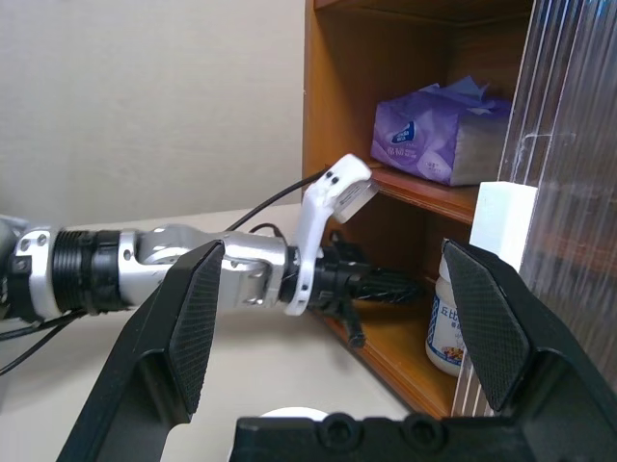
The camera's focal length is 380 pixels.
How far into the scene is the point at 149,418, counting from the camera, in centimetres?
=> It's 6.9 centimetres away.
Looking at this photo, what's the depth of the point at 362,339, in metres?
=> It's 0.286 metres away.
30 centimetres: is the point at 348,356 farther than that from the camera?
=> Yes.
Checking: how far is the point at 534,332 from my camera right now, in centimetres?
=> Maybe 6.9 centimetres.
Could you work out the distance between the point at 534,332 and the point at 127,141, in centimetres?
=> It comes to 99.7 centimetres.
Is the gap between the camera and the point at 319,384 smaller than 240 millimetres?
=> No.
